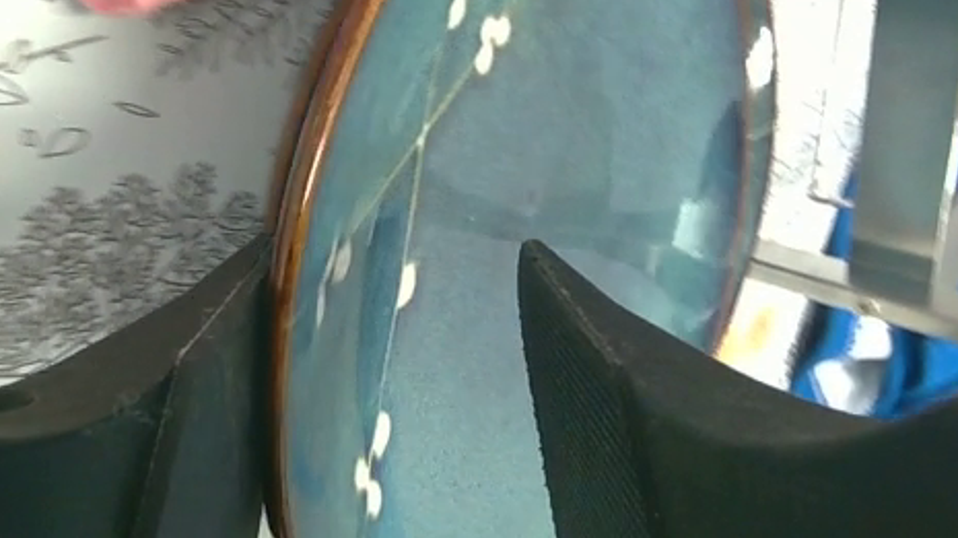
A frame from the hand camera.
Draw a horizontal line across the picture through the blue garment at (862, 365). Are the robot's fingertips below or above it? above
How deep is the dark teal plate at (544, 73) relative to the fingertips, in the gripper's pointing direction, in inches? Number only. 2.5
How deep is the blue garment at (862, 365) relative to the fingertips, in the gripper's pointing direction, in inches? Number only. 4.4
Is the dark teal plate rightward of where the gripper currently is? yes
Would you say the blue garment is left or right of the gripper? right
